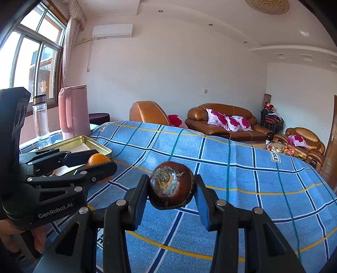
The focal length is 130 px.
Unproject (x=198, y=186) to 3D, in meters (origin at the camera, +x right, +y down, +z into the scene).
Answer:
(0.023, 0.034, 0.098)

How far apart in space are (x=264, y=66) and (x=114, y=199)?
16.373 feet

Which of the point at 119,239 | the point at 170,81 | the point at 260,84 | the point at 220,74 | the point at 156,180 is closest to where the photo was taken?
the point at 119,239

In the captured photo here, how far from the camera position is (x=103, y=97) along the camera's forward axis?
83.88 inches

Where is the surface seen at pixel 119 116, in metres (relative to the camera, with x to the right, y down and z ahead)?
(-0.991, -0.549, 2.377)

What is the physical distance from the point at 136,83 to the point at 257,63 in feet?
12.11

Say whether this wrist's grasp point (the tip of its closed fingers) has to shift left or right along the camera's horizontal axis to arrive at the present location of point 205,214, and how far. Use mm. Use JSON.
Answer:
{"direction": "right", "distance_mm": 21}

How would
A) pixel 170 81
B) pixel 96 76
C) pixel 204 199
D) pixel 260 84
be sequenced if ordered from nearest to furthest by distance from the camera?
pixel 204 199
pixel 96 76
pixel 170 81
pixel 260 84

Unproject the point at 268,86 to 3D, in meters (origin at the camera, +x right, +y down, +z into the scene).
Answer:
(3.293, -1.948, 3.062)

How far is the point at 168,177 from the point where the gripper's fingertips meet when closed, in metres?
0.03

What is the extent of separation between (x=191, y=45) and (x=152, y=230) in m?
3.07

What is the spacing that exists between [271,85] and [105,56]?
469.9cm

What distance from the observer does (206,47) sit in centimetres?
225.8

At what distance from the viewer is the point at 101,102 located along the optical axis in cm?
215.5

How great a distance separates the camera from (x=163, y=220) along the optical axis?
17.5cm

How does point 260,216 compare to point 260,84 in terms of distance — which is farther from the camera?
point 260,84

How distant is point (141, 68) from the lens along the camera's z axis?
6.975 feet

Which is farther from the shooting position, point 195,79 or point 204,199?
point 195,79

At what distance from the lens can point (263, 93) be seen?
3230 mm

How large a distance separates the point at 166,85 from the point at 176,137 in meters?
2.33

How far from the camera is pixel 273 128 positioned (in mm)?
2686

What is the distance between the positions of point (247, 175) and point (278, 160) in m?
0.13

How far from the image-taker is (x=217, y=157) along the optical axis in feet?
1.05

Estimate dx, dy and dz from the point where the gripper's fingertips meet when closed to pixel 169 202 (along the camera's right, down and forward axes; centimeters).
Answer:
(-0.2, 0.9, -3.4)

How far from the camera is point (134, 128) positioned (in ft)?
1.46

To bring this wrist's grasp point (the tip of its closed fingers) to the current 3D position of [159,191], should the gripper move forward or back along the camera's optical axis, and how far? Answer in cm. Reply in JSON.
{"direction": "back", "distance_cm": 3.0}

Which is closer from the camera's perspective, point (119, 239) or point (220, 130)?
point (119, 239)
